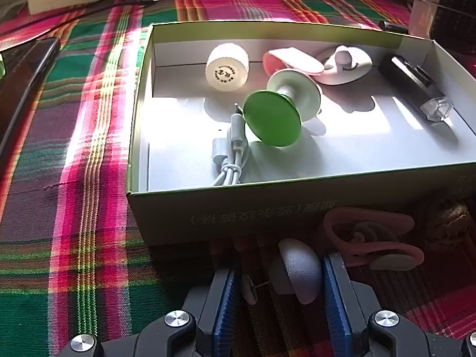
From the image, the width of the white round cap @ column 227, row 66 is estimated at 2.7cm.
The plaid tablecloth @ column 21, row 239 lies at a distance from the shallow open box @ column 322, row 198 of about 14.4cm.
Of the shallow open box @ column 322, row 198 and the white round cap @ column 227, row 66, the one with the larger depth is the white round cap.
